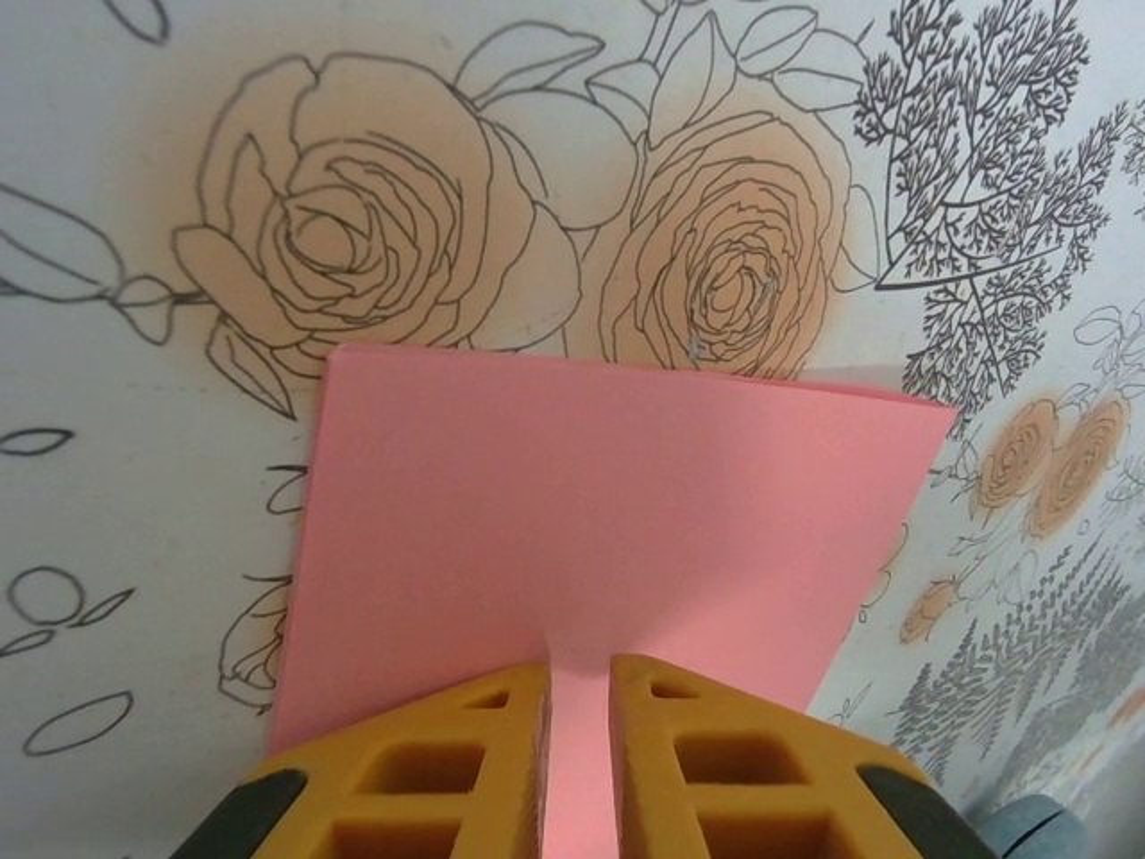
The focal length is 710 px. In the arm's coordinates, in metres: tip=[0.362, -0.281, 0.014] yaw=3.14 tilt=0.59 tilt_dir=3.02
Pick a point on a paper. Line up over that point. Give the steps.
Paper: pixel (609, 519)
Where the gripper would land: (567, 678)
Gap right in the image: about 0.006 m
Gap up in the image: about 0.024 m
Image right, in the arm's axes = (cos(yaw), sin(yaw)) = (cos(3.14), sin(3.14)) = (-1.000, 0.002)
Image up, in the arm's axes = (-sin(yaw), cos(yaw)) = (-0.002, -1.000)
Move = gap right * image right + gap up * image up = 0.006 * (-1.000, 0.002) + 0.024 * (-0.002, -1.000) = (-0.006, -0.024) m
New position = tip + move = (0.362, -0.281) + (-0.006, -0.024) = (0.356, -0.305) m
Length of the move = sqrt((-0.006)^2 + (-0.024)^2) = 0.025 m
Lined up already (within 0.02 m)? 0.025 >= 0.02, so no
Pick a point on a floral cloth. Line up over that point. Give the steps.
Floral cloth: pixel (358, 215)
Where the gripper would land: (567, 678)
Gap right in the image: about -0.018 m
Gap up in the image: about 0.064 m
Image right, in the arm's axes = (cos(yaw), sin(yaw)) = (cos(3.14), sin(3.14)) = (-1.000, 0.002)
Image up, in the arm's axes = (-sin(yaw), cos(yaw)) = (-0.002, -1.000)
Move = gap right * image right + gap up * image up = -0.018 * (-1.000, 0.002) + 0.064 * (-0.002, -1.000) = (0.018, -0.064) m
New position = tip + move = (0.362, -0.281) + (0.018, -0.064) = (0.380, -0.345) m
Length of the move = sqrt(0.018^2 + (-0.064)^2) = 0.066 m
Lined up already (within 0.02 m)? 0.066 >= 0.02, so no
